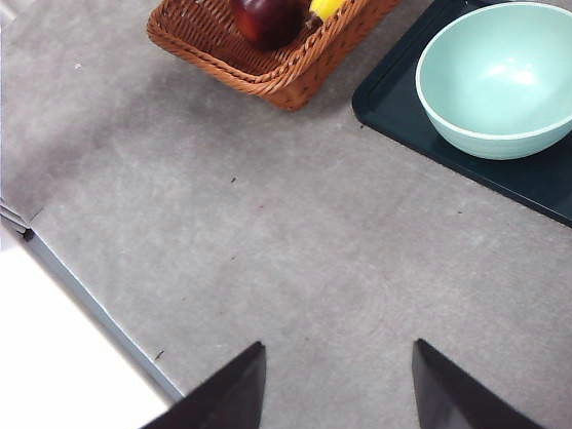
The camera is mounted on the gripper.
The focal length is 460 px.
left-right and up-down from the gripper axis to the teal bowl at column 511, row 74: right: 13.7 centimeters and up: 6.5 centimeters
the teal bowl offset from fingertips along pointing direction: 28.4 centimeters
